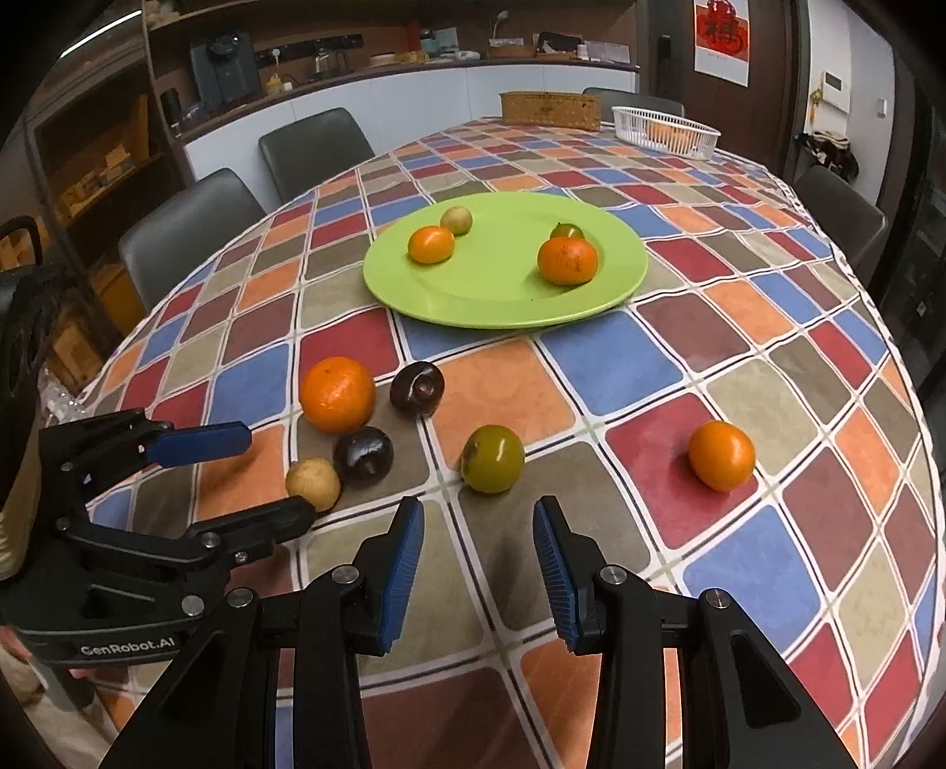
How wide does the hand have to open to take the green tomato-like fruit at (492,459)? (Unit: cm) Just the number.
2.6
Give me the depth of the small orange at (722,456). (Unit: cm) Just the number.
13.3
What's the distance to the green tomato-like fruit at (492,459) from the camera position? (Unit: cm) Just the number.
14.3
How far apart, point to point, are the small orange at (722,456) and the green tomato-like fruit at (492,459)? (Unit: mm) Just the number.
101
